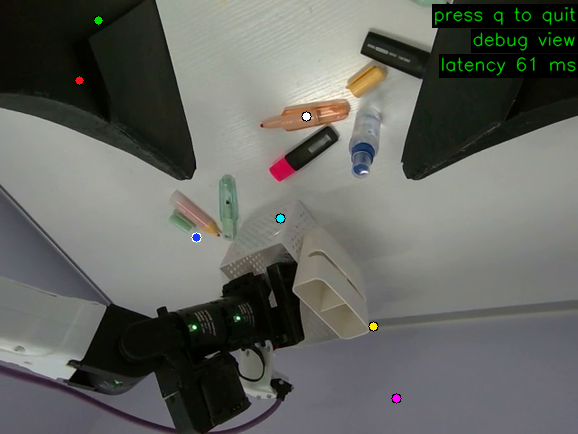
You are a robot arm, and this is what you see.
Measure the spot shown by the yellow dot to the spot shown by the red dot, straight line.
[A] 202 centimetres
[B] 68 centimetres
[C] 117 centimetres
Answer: B
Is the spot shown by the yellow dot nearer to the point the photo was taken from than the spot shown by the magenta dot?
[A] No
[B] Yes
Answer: A
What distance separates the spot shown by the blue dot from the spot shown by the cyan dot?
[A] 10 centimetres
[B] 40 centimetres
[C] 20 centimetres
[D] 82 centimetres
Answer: C
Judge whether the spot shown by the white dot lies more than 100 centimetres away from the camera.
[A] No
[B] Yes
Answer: A
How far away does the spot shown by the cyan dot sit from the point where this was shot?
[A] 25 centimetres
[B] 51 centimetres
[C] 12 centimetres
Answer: B
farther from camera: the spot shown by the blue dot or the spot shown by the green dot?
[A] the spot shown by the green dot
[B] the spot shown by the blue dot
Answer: B
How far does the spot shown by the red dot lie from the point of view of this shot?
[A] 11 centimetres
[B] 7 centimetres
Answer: B
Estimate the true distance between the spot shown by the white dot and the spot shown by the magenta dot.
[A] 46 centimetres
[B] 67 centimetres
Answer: A
